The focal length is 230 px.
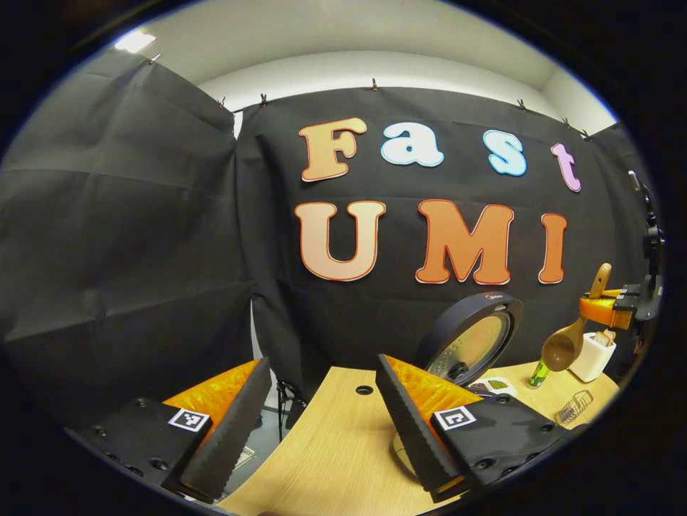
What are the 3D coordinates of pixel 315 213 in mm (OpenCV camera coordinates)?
(-103, -189, 826)

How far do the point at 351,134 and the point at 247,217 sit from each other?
0.590m

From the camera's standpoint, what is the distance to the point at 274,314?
0.960 m

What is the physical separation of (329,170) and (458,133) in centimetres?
56.3

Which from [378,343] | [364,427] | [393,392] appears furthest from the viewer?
[378,343]

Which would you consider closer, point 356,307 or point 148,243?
point 148,243

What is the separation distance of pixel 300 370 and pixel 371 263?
713 millimetres

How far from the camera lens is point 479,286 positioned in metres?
0.698

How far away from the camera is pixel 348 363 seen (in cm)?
87.5

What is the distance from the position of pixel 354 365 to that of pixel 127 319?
0.844 meters

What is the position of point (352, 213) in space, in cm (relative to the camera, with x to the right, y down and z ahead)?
(3.3, -17.9, 79.1)

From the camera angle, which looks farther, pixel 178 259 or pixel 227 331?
pixel 227 331

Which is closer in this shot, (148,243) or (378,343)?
(148,243)

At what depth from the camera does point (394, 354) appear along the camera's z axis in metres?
0.789

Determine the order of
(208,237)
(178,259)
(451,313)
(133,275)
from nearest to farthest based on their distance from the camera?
(451,313) < (133,275) < (178,259) < (208,237)

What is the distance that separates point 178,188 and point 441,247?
0.900 meters

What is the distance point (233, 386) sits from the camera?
0.095 metres

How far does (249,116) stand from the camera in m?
0.907

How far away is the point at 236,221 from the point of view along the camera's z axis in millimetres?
888

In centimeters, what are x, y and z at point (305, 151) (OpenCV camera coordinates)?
(-14.6, -49.7, 83.7)

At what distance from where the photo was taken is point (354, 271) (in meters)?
0.803

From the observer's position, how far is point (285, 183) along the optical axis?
863 mm

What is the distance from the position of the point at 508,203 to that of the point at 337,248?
681mm
